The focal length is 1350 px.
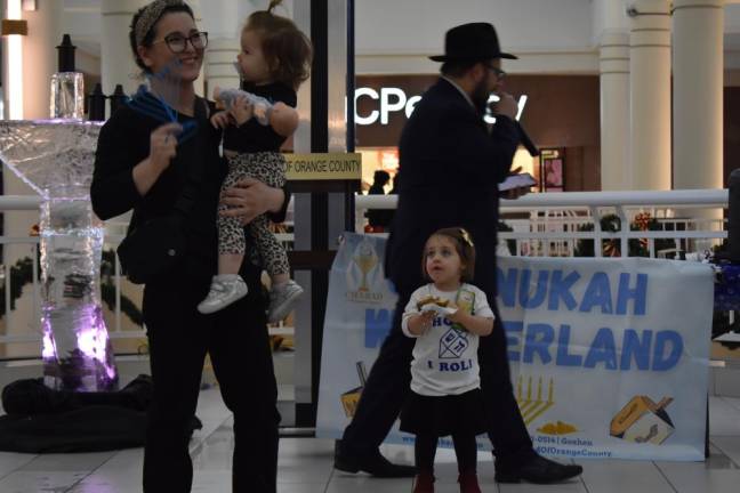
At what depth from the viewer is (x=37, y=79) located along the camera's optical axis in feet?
42.9

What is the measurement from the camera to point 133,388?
607cm

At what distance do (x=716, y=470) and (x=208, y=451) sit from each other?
2.11 meters

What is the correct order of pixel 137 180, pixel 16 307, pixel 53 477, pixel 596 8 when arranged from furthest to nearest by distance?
1. pixel 596 8
2. pixel 16 307
3. pixel 53 477
4. pixel 137 180

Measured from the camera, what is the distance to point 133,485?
16.5 ft

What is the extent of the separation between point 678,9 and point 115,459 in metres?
11.1

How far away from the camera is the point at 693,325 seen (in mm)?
5258

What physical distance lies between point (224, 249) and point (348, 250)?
2.03 metres

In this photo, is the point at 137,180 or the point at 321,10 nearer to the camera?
the point at 137,180

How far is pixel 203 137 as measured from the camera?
3484 millimetres

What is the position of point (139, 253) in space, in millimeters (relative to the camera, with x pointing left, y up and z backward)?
(576, -19, -3373)

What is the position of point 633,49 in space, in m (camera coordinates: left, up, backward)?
(-3.72, 2.78, -19.03)

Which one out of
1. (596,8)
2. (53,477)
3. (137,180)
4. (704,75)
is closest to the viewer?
(137,180)

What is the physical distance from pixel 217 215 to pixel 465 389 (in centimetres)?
121

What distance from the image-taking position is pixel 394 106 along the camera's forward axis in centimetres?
2503

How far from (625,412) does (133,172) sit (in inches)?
105

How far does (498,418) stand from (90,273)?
2.25m

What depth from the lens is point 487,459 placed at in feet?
18.2

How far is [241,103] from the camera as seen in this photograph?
3.37 m

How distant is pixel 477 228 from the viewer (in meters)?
4.57

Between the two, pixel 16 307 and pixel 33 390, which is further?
pixel 16 307

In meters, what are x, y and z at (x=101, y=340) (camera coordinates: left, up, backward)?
(1.23, -0.43, -6.16)

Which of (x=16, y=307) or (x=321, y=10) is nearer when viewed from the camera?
(x=321, y=10)
